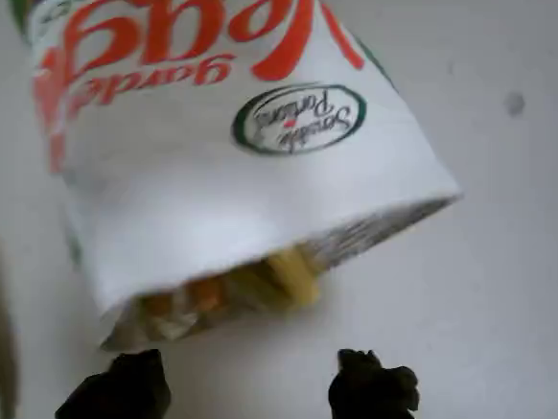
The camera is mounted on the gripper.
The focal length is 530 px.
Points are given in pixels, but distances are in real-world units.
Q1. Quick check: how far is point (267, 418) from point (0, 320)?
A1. 0.141 m.

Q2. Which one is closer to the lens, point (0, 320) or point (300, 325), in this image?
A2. Point (300, 325).

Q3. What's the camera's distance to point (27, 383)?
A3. 0.206 m.

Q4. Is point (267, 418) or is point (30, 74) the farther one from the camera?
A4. Point (30, 74).

